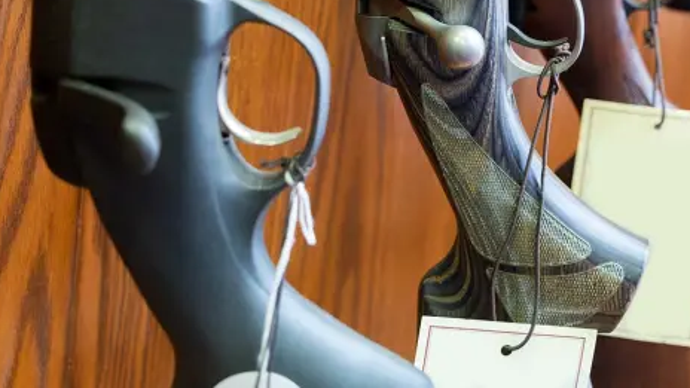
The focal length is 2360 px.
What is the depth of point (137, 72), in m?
0.69
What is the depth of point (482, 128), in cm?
80.8
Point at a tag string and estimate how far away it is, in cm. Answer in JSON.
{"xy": [540, 213], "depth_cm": 81.8}
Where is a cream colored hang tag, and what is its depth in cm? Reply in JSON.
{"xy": [661, 204], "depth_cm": 91.2}
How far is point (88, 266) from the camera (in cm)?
83.3
